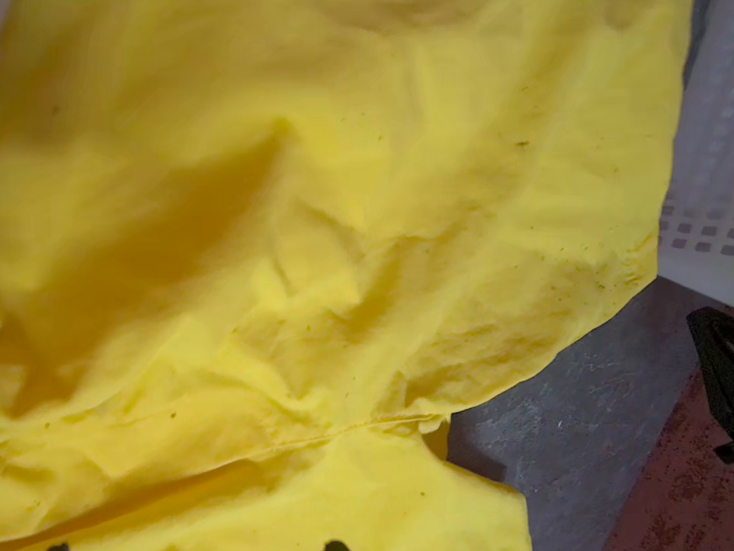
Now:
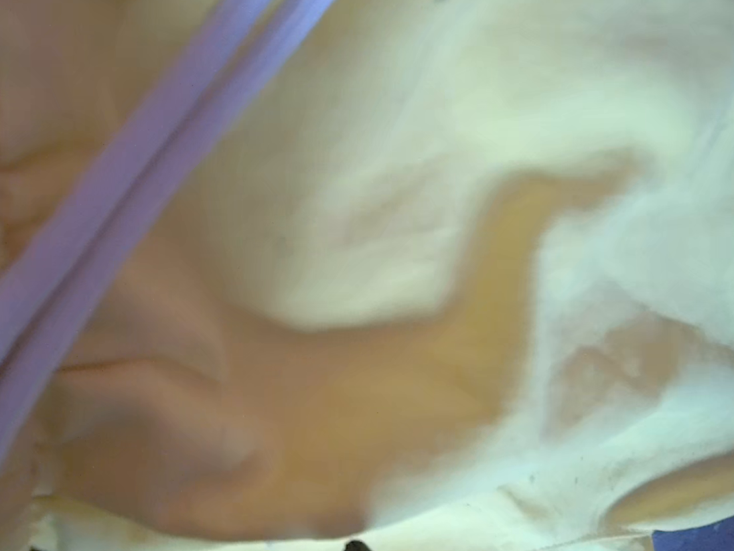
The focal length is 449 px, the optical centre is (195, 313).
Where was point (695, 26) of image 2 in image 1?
out of view
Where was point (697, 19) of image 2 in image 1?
out of view
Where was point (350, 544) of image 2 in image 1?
on the gripper
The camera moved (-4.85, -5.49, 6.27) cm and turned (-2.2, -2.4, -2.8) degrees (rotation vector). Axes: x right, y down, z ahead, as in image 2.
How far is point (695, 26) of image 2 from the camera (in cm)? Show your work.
Same point in image 1: out of view, so can't triangulate
Depth by eye ≈ 9.5 cm
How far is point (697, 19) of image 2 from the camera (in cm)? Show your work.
Same point in image 1: out of view, so can't triangulate
Depth by eye ≈ 9.5 cm
